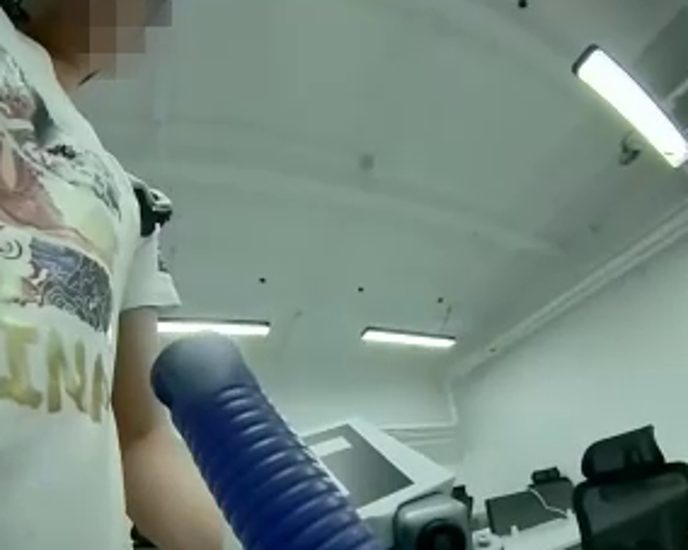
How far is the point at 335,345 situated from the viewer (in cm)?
548.5

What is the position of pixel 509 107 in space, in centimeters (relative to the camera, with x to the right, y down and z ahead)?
(128.7, -144.2, 289.4)

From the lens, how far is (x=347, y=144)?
3.121 m

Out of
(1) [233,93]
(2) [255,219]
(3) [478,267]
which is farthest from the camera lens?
(3) [478,267]

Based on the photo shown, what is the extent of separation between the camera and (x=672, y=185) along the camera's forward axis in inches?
121.52

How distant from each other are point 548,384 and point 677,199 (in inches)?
104.45

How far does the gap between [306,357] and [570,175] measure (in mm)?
4038

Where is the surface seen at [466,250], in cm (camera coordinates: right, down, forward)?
(138.6, -32.2, 416.9)

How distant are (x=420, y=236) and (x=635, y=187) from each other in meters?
2.424

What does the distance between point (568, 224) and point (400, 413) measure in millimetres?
3531

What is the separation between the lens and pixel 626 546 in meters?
0.838

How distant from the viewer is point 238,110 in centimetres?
280.8

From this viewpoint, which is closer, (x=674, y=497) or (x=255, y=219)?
(x=674, y=497)

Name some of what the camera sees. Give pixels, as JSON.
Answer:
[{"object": "handle", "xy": [316, 543]}]

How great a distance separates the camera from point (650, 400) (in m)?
2.847

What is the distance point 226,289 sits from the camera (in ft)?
14.209

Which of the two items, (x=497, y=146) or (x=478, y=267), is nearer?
(x=497, y=146)

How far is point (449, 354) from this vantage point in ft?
19.275
